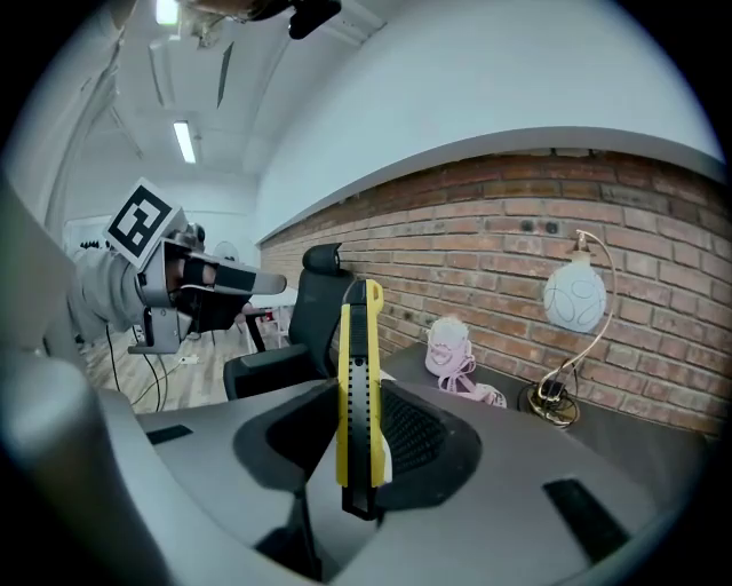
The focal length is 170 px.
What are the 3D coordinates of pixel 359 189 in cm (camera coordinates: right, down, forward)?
(-1.5, -52.3, 77.2)

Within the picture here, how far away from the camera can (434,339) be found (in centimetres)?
41.7

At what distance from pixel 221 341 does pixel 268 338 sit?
64.6 cm

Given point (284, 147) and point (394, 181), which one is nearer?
point (394, 181)

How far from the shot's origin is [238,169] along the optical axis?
2.558 m

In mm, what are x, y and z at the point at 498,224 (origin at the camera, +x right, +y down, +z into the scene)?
(402, -211, 416)

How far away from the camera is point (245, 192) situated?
9.383 ft

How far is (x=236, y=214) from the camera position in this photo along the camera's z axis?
112.53 inches

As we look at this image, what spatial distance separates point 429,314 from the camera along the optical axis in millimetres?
618

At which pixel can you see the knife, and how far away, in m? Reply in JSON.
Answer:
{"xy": [357, 390], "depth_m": 0.101}

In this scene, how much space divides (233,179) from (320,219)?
10.638ft

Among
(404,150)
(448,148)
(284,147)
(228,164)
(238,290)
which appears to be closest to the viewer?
(238,290)

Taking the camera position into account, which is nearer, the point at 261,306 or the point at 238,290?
the point at 238,290

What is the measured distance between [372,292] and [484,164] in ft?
2.083

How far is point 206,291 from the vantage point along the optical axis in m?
0.149

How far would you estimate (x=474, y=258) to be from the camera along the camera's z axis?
0.484 m

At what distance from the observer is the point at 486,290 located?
460mm

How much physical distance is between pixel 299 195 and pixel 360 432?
4.930 ft
